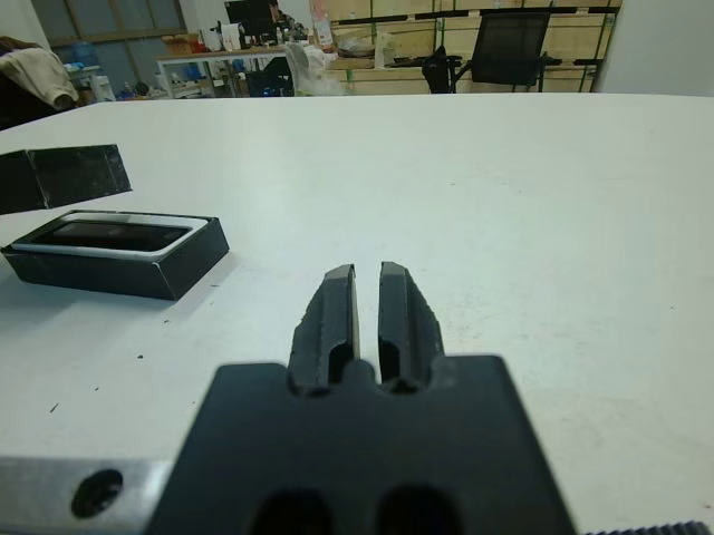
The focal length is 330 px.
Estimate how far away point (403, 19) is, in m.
2.281
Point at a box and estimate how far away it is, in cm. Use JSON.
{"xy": [167, 278], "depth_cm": 15.4}
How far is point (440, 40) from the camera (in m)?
2.270
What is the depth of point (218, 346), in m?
0.136
